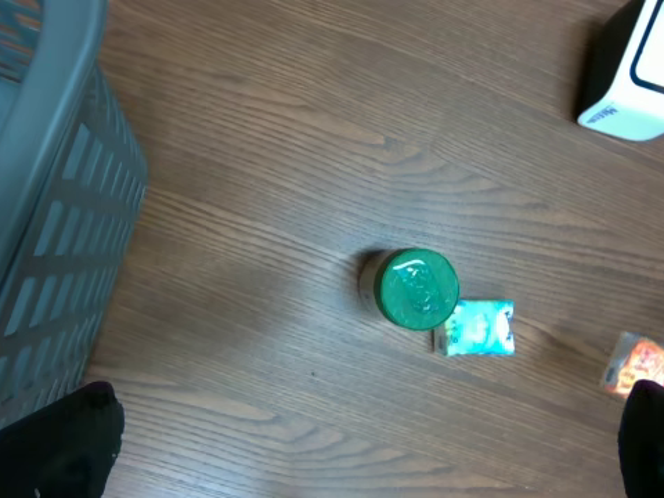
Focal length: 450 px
Depth-wise, the point at x=252, y=264 exceeds the point at x=72, y=155 by twenty-two centimetres.
The point at x=264, y=318 appears at a camera distance of forty-two centimetres.
The point at x=296, y=144 is at a depth of forty-three centimetres.
The point at x=275, y=126 has a depth from the camera of forty-three centimetres.
Seen from the camera, the point at x=475, y=407 lies at a depth of forty-four centimetres.
Taking depth into account, the point at x=264, y=318 and the point at x=252, y=264 are five centimetres apart.
